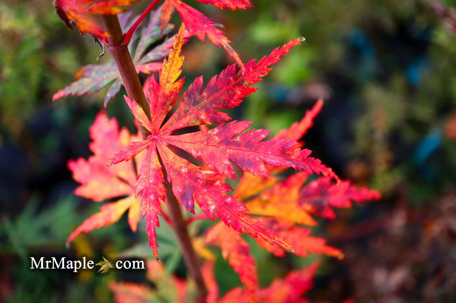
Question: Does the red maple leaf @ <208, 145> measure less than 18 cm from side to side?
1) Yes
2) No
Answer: 1) Yes

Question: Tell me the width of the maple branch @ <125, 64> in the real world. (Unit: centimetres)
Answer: 0.6 cm

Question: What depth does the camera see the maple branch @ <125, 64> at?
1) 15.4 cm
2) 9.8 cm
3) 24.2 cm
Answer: 1) 15.4 cm

